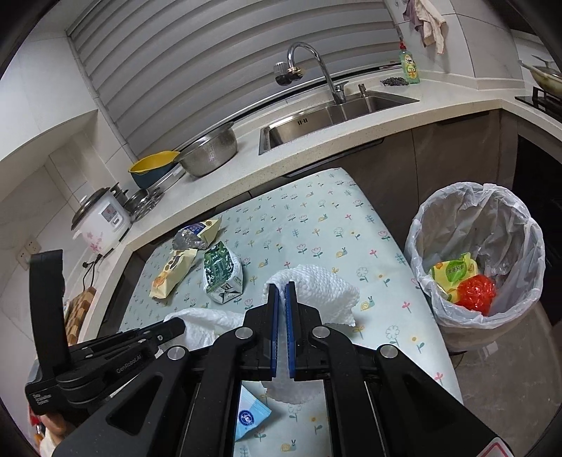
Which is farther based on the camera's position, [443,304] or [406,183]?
[406,183]

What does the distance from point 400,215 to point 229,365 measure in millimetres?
764

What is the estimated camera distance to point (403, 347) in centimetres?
18.6

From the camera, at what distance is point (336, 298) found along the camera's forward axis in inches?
6.03

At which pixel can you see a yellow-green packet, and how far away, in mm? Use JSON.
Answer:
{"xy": [451, 272], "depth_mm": 317}

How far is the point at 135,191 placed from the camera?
3.556ft

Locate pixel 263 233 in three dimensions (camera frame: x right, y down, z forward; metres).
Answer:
(-0.040, -0.007, 0.445)

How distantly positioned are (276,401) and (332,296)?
0.524 ft

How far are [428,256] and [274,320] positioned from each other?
442 mm

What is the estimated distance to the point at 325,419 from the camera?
0.163m

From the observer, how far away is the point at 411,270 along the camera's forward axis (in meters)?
0.251

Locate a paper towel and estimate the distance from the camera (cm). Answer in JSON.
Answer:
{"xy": [316, 292], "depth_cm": 14.9}

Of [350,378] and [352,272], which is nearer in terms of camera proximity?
[350,378]

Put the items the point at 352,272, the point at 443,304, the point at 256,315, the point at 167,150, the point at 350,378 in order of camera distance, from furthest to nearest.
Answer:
the point at 167,150, the point at 352,272, the point at 443,304, the point at 256,315, the point at 350,378

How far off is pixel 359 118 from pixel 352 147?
12.4 cm

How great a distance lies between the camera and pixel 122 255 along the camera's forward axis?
0.611 meters

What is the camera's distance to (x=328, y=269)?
1.017 ft

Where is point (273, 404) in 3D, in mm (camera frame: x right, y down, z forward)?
(-11, 194, 196)

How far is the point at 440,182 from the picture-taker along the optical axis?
601mm
